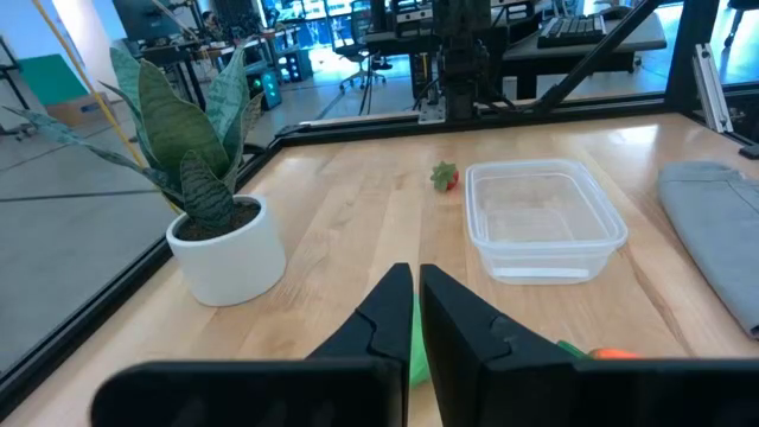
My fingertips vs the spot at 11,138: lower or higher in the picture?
Lower
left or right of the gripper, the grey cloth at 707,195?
Right
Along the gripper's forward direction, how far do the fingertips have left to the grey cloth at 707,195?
28 centimetres
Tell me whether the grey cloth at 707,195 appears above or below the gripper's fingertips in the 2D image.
Above
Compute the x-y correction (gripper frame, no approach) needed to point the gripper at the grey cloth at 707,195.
Right 32 centimetres / down 6 centimetres
